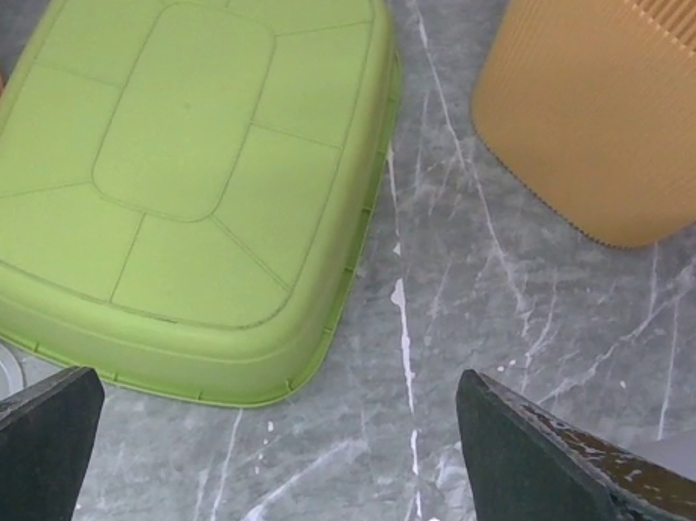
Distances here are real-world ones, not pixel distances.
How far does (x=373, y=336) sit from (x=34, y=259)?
0.781ft

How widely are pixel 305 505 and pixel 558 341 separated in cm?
22.5

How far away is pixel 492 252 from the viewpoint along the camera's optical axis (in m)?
0.520

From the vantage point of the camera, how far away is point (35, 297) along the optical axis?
384 mm

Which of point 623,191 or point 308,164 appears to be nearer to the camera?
point 308,164

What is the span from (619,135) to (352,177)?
171 mm

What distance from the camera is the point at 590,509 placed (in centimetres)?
8.0

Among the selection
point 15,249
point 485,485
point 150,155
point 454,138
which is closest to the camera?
point 485,485

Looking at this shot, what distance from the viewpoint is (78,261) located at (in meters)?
0.391

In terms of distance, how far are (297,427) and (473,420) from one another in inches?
13.19

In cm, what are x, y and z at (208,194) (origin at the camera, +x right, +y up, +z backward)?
(-9.0, 4.2, -41.8)

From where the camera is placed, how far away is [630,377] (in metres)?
0.499

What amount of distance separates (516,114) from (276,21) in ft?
0.612

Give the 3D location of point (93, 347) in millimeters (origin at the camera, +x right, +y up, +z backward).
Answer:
(-164, -56, -408)

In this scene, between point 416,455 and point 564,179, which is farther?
point 564,179

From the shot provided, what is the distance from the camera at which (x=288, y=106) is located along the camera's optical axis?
0.449 m

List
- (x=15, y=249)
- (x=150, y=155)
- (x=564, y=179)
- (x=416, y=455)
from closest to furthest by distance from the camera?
(x=15, y=249) → (x=150, y=155) → (x=416, y=455) → (x=564, y=179)

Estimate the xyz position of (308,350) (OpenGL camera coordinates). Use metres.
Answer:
(-0.027, -0.062, -0.445)

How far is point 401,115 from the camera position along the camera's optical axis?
553 millimetres

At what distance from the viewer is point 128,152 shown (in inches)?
16.57

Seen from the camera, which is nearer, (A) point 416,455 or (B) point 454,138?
(A) point 416,455

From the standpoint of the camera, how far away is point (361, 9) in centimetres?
48.6

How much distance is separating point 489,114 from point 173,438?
0.340 meters
